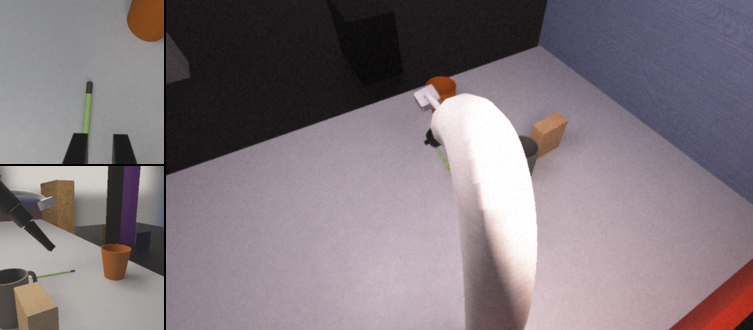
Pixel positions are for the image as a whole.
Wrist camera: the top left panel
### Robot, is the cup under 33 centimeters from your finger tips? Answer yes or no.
yes

